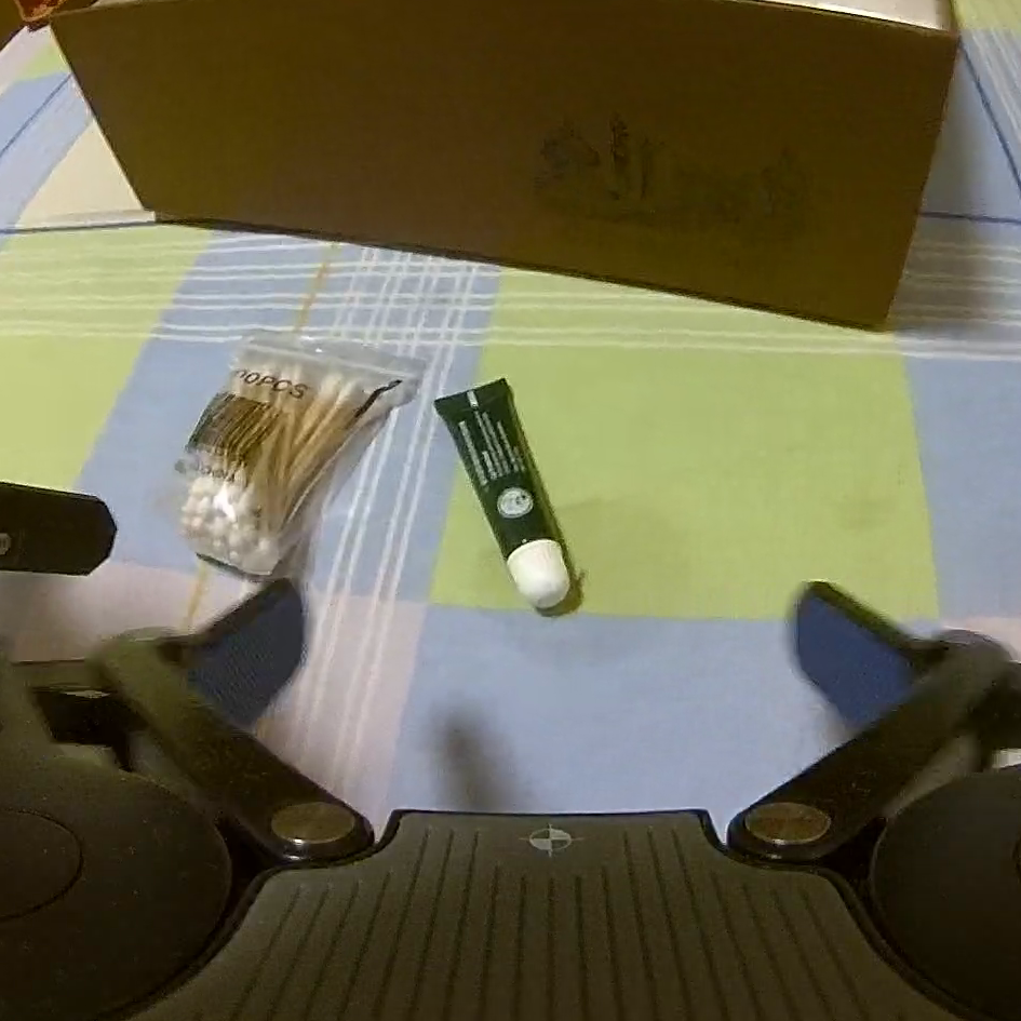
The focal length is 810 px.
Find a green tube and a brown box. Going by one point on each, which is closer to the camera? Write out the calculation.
Green tube: pixel (482, 421), depth ≈ 25.0 cm
Brown box: pixel (727, 134), depth ≈ 22.3 cm
Depths: 22.3 < 25.0
Closer to the camera: brown box
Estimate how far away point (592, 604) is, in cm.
21.9
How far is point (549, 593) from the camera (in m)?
0.210
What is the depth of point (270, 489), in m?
0.229
